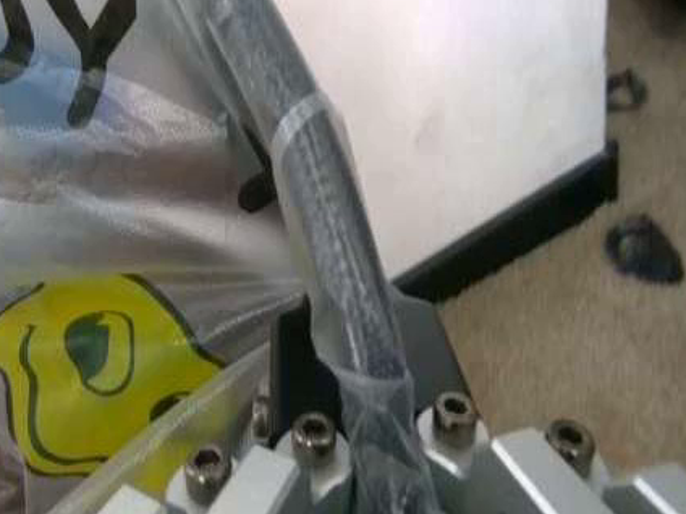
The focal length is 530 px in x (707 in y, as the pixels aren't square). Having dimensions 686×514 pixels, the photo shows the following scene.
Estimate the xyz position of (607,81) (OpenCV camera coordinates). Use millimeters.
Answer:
(320, -160, 683)

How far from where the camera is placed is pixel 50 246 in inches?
5.22

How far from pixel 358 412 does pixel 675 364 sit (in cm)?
46.7

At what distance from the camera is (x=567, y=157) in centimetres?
54.5

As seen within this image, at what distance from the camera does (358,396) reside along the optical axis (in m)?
0.089

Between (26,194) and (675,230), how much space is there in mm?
573

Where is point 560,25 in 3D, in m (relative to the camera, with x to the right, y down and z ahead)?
(0.185, -0.149, 0.479)

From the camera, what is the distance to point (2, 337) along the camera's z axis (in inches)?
5.10

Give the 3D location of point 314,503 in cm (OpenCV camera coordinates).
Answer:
(-0.5, 3.0, 8.3)

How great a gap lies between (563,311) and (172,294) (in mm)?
465

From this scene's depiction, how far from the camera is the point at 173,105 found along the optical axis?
0.427 feet

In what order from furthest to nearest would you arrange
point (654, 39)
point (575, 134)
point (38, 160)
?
point (654, 39)
point (575, 134)
point (38, 160)

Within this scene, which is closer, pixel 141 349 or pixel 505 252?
pixel 141 349

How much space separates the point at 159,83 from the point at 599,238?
0.525m

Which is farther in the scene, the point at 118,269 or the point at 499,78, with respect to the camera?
the point at 499,78

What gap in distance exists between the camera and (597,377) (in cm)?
47.7

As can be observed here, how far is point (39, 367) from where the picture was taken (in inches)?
5.02

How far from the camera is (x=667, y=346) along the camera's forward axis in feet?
1.563

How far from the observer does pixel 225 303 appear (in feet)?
0.448

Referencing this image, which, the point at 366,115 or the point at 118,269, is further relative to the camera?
the point at 366,115

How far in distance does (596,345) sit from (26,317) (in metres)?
0.481

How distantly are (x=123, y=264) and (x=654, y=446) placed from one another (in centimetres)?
43.8

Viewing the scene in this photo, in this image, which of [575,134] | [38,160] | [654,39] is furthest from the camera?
[654,39]
